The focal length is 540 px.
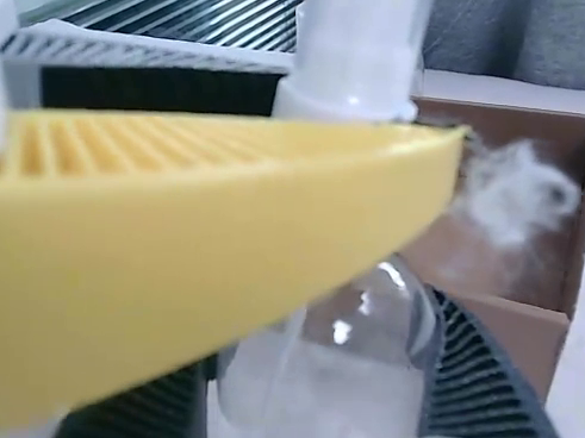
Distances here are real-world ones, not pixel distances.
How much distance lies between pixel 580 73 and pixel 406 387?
0.388 metres

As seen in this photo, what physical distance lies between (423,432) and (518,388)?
0.019 m

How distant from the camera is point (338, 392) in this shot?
0.107 meters

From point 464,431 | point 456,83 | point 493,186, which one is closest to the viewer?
point 464,431

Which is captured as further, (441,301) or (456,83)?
(456,83)

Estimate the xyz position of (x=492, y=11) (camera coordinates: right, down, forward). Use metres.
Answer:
(0.164, -0.171, 0.444)

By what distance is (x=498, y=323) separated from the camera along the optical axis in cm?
19.9

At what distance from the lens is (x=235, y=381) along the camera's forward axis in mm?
111

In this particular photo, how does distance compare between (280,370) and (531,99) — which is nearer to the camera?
(280,370)

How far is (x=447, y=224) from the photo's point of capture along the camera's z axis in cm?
31.4

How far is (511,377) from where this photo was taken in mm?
94

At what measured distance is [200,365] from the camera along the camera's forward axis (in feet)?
0.338

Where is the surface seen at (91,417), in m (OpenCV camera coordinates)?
(-0.032, 0.031, 0.086)

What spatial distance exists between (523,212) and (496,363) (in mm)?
237

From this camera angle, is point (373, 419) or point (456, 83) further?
point (456, 83)

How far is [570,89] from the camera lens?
0.416 metres

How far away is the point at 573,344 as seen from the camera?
242mm

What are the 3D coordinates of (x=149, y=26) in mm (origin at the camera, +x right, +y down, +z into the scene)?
(-267, -360, 1005)

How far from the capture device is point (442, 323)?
108mm

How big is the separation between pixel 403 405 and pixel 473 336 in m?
0.019

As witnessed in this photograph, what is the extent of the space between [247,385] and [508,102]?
370 millimetres

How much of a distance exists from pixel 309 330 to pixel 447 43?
433mm

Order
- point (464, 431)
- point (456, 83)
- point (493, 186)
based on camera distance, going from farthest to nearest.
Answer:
point (456, 83) → point (493, 186) → point (464, 431)
